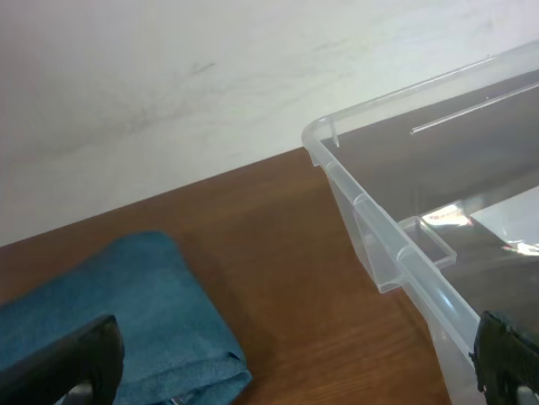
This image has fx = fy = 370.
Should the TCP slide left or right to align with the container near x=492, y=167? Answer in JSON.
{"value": "right"}

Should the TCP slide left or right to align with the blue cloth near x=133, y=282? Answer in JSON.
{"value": "left"}

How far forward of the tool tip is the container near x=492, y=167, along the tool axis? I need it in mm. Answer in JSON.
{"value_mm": 277}

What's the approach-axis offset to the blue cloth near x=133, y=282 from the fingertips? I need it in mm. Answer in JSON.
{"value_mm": 195}

